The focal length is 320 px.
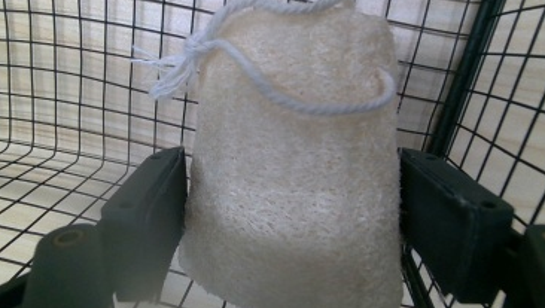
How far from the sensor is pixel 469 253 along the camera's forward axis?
6.9 centimetres

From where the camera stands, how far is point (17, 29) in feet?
0.479

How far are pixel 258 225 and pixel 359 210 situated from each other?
23 mm

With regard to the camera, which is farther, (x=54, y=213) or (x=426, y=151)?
(x=54, y=213)

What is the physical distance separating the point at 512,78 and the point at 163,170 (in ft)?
0.427

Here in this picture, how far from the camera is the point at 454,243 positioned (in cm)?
7.2

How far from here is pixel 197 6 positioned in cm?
13.2

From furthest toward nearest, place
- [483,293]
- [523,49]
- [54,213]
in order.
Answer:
[54,213]
[523,49]
[483,293]

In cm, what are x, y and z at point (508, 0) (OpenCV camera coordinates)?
(8.4, -5.5, 11.7)

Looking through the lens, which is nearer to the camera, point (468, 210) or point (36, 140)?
point (468, 210)

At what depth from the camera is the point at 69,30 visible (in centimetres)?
14.3

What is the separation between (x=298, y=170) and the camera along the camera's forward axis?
2.84 inches

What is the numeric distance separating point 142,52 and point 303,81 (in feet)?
0.330

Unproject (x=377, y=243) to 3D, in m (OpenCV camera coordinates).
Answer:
(0.024, 0.021, 0.076)

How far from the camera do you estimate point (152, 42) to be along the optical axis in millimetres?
139

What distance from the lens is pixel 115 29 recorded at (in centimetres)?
13.9

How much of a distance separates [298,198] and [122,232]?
37mm

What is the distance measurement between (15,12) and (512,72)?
214 millimetres

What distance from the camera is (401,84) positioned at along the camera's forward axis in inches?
5.13

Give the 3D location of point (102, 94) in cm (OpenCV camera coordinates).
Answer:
(-8.1, -2.8, 15.0)

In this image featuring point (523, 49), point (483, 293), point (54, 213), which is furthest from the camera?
point (54, 213)

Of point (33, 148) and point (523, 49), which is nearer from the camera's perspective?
point (523, 49)

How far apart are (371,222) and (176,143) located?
10.5 cm
